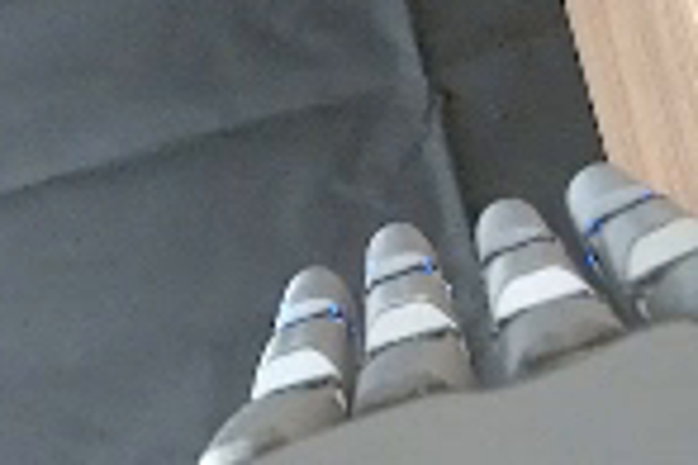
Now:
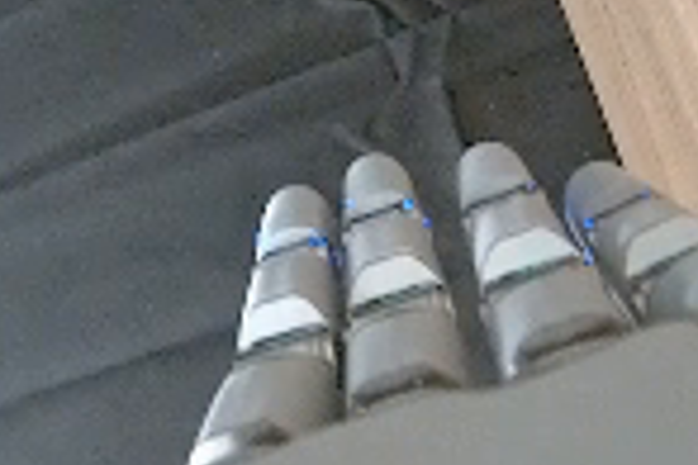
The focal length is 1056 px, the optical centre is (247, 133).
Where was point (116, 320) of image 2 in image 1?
[25, 140]
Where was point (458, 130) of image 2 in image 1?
out of view
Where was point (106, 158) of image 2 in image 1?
out of view
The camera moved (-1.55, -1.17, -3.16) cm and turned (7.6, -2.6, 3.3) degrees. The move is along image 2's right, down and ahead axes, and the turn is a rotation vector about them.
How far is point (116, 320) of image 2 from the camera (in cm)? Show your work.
Match in image 1: (25, 140)
Lens distortion: small, but non-square pixels can throw off triangulation
Depth by eye ≈ 55.0 cm
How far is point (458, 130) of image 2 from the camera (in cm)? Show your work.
Match in image 1: out of view, so can't triangulate
Depth by eye ≈ 53.8 cm
